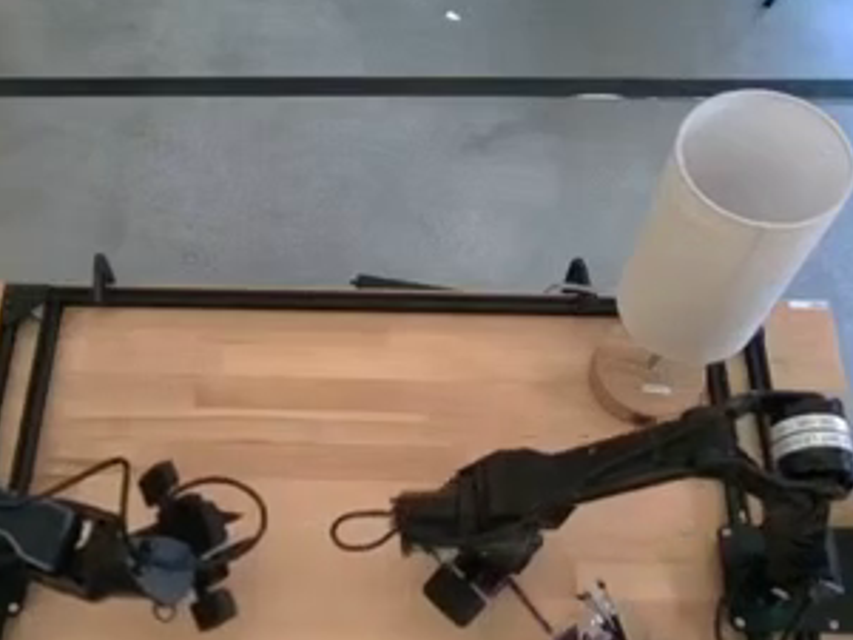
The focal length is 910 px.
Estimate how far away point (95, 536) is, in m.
0.850
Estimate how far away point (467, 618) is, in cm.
95.3
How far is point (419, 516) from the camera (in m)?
0.867
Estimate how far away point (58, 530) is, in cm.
83.4
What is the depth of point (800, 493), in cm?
69.2
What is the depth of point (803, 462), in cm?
69.1
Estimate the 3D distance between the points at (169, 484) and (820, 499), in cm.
61.4
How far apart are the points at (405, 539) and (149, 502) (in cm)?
29.0
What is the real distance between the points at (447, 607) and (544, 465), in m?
0.232
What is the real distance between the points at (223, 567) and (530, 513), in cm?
34.7
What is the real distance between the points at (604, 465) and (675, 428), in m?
0.066
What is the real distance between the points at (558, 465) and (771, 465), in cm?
16.8
